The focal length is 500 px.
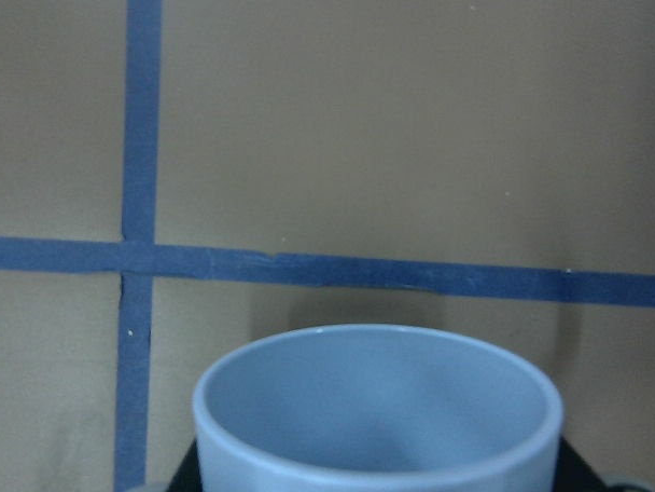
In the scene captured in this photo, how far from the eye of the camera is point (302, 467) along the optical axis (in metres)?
0.09

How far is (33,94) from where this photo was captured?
150mm

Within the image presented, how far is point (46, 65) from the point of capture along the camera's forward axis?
149 millimetres

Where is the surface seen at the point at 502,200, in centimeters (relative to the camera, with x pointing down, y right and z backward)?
(-1.4, 5.3, -15.1)

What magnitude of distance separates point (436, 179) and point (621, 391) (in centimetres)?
8.9

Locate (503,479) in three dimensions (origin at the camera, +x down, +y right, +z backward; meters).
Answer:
(0.042, 0.032, -0.089)

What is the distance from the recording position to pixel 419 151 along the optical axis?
5.90 inches

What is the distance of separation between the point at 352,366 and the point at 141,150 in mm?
89

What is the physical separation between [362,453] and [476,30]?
12.6cm

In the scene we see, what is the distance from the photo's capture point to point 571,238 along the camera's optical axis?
0.497ft

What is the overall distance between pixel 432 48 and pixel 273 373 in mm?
104

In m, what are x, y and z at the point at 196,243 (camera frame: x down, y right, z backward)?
(-0.001, -0.040, -0.153)

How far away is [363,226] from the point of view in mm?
152

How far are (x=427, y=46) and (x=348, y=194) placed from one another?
0.160ft

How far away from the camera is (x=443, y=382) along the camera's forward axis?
138 mm

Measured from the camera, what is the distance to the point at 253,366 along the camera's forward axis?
0.447 feet

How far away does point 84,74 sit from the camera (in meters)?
0.15

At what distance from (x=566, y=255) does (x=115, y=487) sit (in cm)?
16.0
